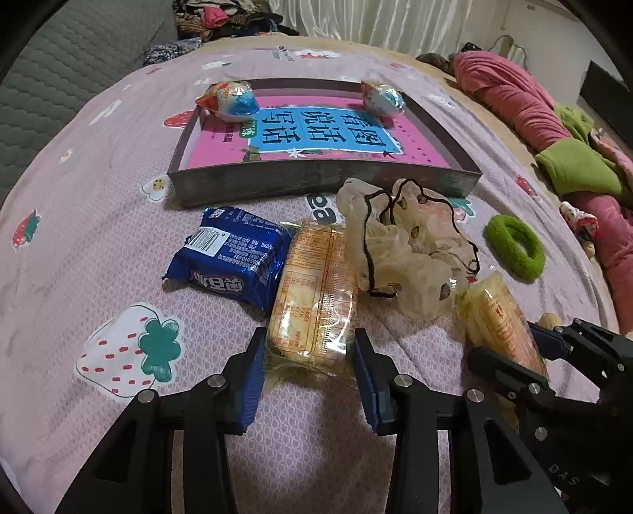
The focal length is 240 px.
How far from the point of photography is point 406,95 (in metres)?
0.299

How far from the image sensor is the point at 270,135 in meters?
0.231

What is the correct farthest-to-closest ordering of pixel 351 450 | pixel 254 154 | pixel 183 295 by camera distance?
pixel 254 154, pixel 183 295, pixel 351 450

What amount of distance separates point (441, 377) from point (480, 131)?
1.622ft

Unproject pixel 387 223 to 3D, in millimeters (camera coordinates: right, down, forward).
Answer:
(40, -25, 125)

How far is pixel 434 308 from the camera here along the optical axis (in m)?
0.120

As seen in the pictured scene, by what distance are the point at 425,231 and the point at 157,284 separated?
170 millimetres

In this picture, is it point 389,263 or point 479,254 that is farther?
point 479,254

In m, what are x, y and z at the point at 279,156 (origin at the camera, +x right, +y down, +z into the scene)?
(-0.032, -0.109, 0.212)

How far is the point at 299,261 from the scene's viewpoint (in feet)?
0.404

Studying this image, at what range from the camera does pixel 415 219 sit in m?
0.137

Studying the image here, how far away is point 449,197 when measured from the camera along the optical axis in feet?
0.718

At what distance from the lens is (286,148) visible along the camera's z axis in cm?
22.0

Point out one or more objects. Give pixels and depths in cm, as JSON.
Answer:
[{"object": "shallow grey box", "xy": [317, 182], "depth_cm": 18.7}]

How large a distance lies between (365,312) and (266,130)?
0.223 metres

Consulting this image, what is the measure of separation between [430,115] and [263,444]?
0.395 m

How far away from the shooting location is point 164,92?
0.290m

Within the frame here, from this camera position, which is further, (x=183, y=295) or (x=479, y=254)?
(x=479, y=254)
